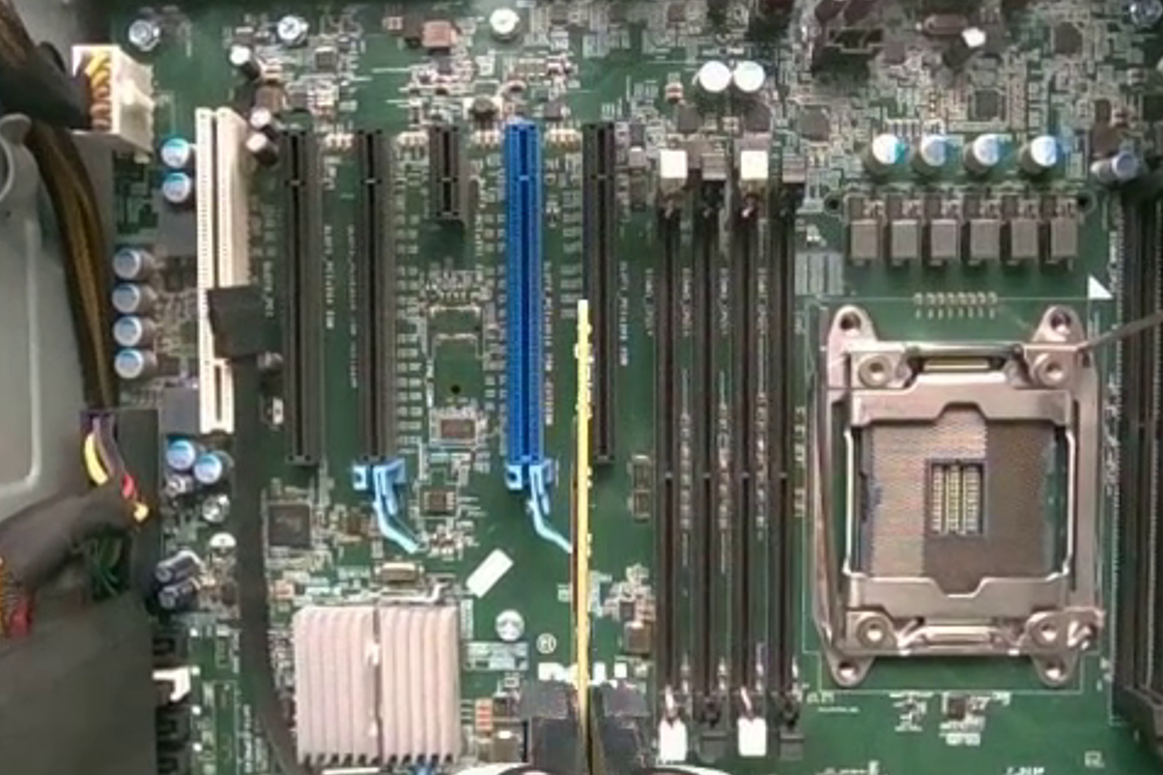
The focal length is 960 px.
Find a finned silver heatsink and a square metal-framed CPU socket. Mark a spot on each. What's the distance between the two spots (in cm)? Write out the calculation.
Finned silver heatsink: pixel (379, 666), depth ≈ 26.2 cm
Square metal-framed CPU socket: pixel (959, 554), depth ≈ 25.8 cm
Difference in the image plane ≈ 16.0 cm
Depth difference = 26.2 - 25.8 = 0.4 cm
Distance = √(difference in the image plane² + depth difference²) = √(16.0² + 0.4²) = 16.0 cm
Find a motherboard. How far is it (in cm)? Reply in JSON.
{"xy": [898, 556], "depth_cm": 25.8}
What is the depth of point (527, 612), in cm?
26.7
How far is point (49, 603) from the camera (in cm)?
22.1
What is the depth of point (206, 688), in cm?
27.3
